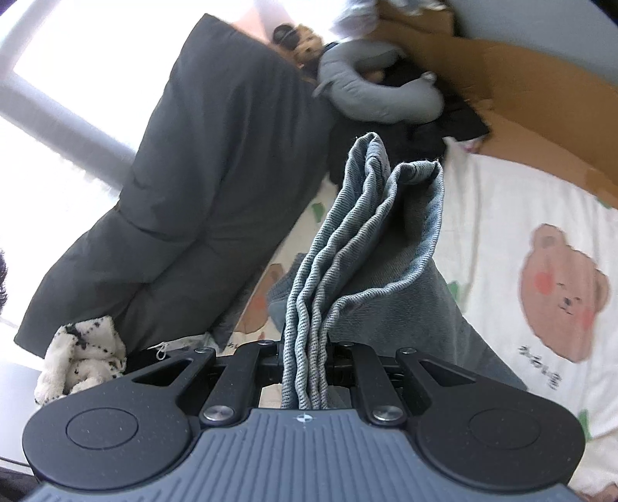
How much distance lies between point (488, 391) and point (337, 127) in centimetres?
62.4

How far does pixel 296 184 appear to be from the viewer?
64.3cm

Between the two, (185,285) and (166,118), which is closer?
(166,118)

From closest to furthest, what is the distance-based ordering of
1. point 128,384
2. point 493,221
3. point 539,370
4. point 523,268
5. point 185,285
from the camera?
point 128,384, point 539,370, point 523,268, point 493,221, point 185,285

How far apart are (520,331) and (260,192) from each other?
59.1cm

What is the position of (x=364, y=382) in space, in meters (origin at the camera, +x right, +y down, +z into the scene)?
(0.016, 0.033, 0.073)

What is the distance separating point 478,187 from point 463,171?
47 millimetres

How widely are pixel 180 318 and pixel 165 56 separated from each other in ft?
2.228

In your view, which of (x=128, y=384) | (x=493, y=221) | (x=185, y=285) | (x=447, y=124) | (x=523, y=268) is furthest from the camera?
(x=185, y=285)

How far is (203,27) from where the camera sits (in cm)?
43.5

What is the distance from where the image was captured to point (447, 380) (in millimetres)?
76

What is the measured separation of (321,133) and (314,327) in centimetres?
58.2

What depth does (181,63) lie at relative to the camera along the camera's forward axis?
46.0 cm

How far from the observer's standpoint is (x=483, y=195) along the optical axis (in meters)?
0.469

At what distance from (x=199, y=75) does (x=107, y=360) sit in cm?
72.1

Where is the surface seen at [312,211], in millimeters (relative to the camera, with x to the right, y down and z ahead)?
(13, -129, 700)

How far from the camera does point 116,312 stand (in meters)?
0.608

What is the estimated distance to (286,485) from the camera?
0.039 metres

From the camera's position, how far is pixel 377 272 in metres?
0.105

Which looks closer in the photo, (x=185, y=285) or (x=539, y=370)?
(x=539, y=370)

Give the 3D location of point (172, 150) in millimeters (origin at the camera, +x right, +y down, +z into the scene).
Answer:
(-289, -244, 531)

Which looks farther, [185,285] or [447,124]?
[185,285]

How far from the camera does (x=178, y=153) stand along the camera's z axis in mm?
536
